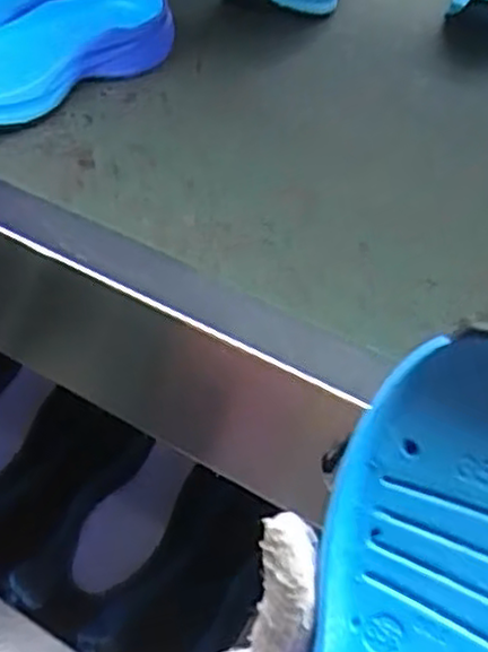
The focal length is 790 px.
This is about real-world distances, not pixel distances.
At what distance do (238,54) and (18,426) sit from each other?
46.7cm

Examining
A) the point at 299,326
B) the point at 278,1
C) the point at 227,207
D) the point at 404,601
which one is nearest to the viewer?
the point at 404,601

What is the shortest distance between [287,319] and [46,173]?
0.193 meters

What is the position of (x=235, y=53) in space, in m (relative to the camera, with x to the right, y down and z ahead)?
(-0.008, -0.231, 0.685)

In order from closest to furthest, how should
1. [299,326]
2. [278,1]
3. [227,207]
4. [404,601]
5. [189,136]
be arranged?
[404,601], [299,326], [227,207], [189,136], [278,1]

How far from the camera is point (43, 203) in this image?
0.452 m

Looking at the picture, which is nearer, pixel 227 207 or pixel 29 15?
pixel 227 207

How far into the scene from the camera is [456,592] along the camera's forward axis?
26.1cm

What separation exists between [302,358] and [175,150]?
0.730 ft

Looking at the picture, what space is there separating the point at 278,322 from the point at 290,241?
0.086 metres

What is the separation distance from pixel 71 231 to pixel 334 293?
14.7 centimetres

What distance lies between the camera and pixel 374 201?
507 mm

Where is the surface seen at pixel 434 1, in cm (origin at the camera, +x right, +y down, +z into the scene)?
(19.2, -33.1, 84.7)

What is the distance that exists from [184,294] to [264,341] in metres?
0.050

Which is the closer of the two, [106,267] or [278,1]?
[106,267]

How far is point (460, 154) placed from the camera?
56.8cm

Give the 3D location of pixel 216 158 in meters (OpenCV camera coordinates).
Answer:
(-0.019, -0.111, 0.533)

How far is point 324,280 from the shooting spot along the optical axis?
436 mm

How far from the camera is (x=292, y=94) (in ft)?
2.066

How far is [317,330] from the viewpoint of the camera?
15.61 inches

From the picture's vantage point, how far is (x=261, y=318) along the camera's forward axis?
1.288ft

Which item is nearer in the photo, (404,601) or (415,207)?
(404,601)

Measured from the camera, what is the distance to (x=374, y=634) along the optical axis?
0.268 metres
